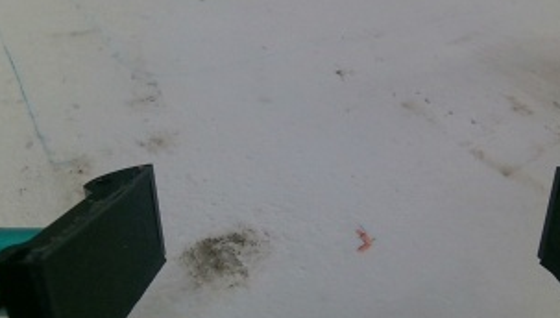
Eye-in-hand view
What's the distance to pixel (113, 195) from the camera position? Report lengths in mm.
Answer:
80 millimeters
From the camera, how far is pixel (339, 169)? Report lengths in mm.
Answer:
194 millimeters
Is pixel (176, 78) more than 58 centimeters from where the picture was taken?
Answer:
no
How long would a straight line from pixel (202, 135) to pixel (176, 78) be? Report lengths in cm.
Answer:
6.1 centimeters
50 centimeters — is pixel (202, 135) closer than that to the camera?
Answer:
yes
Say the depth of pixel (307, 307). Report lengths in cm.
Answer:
13.6 centimeters
